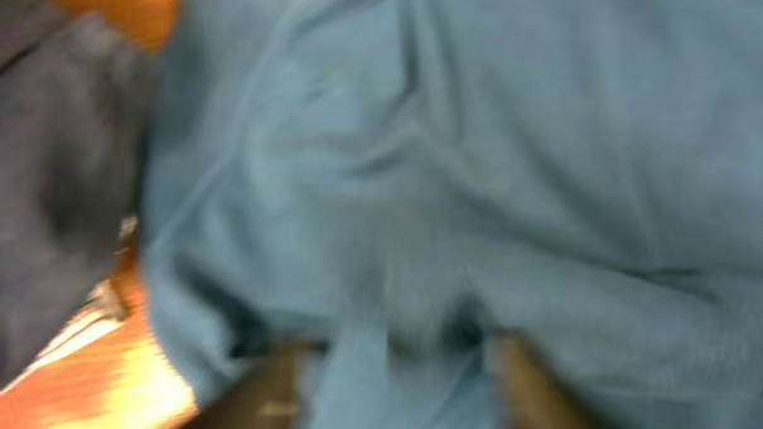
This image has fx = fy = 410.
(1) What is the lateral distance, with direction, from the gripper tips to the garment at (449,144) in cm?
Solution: right by 2.4 cm
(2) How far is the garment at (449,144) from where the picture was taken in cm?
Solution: 21.6 cm
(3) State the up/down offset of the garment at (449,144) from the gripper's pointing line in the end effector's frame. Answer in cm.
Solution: up by 0.5 cm
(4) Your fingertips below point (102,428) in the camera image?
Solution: no
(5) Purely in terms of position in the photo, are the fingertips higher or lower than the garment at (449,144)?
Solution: lower
